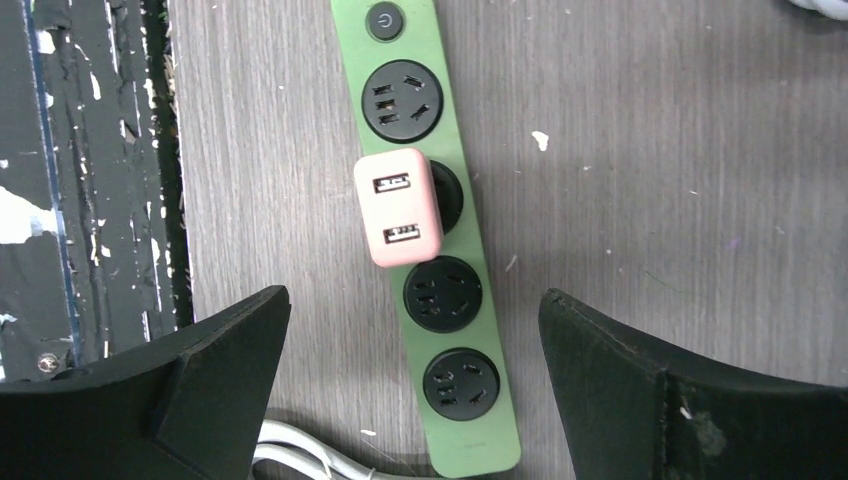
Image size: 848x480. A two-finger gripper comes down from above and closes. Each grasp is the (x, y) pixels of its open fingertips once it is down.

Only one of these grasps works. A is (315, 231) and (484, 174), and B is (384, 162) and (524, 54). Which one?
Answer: A

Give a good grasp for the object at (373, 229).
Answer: [[343, 221], [457, 193]]

